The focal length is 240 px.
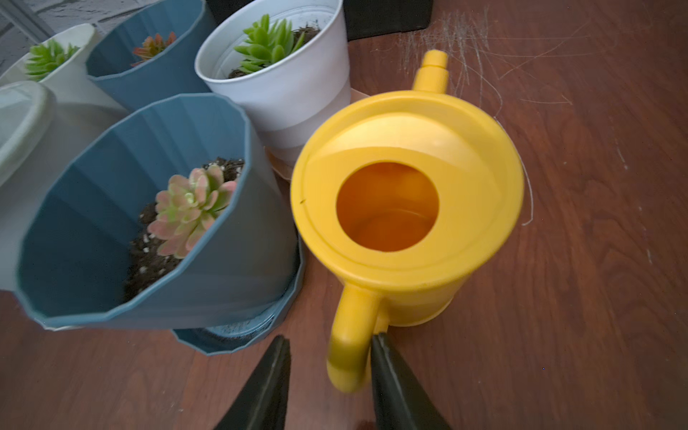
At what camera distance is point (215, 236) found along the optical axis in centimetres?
10.4

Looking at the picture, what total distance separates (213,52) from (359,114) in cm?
18.8

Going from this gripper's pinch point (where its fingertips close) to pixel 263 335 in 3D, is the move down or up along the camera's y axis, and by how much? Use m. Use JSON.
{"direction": "down", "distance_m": 0.042}

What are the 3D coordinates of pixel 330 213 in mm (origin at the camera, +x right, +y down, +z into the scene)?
(0, 1, 99)

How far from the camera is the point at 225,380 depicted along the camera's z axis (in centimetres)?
19.0

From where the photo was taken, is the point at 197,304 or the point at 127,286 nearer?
the point at 197,304

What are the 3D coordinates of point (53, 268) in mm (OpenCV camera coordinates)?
(-161, 31, 140)

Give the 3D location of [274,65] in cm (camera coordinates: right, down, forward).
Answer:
(-3.7, -8.9, 15.7)

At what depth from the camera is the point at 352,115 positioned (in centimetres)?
11.8

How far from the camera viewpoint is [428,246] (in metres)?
0.084

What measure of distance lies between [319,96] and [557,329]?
0.224m

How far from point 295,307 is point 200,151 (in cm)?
14.3

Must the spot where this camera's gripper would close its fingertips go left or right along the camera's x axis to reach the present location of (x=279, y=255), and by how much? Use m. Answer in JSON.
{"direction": "left", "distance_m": 0.038}

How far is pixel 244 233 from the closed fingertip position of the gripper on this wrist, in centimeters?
6.7

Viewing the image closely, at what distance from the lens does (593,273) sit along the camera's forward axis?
167mm

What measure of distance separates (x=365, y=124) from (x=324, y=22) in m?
0.170

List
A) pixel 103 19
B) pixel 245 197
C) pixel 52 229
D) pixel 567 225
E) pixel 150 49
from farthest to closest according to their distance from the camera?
pixel 103 19, pixel 150 49, pixel 567 225, pixel 52 229, pixel 245 197

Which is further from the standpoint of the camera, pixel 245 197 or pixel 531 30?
pixel 531 30

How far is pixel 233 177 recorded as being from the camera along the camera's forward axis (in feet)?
0.579

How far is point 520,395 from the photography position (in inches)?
5.85

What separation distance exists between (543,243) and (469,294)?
6.8 cm

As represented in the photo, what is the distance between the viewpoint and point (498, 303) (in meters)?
0.174

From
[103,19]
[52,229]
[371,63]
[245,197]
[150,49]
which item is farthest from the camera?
[103,19]

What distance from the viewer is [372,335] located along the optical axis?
0.297 ft

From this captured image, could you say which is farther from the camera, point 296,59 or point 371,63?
point 371,63

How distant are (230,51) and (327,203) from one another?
0.721 ft

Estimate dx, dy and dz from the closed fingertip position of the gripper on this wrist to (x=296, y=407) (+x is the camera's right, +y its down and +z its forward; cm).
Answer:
(-2.5, 7.7, 7.3)
